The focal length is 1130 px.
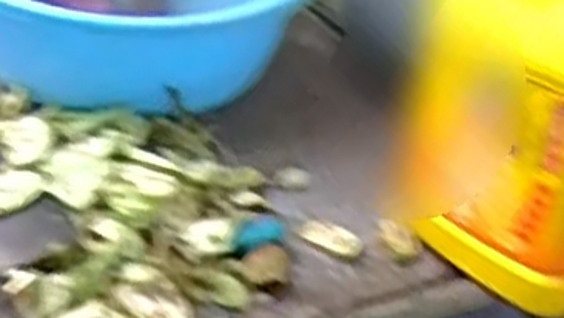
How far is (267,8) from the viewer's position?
3.317ft

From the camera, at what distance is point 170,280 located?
879 millimetres

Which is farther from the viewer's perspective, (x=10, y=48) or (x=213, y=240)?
(x=10, y=48)

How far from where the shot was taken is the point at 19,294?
33.11 inches

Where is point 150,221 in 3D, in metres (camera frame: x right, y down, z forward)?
(-0.106, 0.050, 0.911)

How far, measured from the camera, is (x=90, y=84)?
102.3 centimetres

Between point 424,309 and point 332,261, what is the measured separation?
0.093 metres

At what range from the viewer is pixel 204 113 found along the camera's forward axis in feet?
3.466

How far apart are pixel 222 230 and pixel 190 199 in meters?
0.038

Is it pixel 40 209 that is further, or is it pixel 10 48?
pixel 10 48

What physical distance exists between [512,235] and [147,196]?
0.290 m

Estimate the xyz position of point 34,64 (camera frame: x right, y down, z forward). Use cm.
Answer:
(-23.0, -8.8, 105.0)

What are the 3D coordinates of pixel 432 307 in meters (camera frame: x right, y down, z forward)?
(0.116, 0.115, 0.888)

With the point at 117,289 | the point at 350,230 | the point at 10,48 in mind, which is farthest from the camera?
the point at 10,48

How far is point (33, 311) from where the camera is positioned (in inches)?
33.18

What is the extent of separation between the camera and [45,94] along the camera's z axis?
1033 mm

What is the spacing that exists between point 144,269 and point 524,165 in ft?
0.981

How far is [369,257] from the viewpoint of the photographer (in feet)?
3.136

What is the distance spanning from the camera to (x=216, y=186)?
38.34 inches

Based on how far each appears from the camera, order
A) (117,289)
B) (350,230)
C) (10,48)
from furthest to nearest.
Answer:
(10,48), (350,230), (117,289)

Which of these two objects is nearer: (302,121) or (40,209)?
(40,209)

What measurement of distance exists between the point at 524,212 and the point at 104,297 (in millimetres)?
322

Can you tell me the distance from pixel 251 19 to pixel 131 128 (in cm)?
14.6
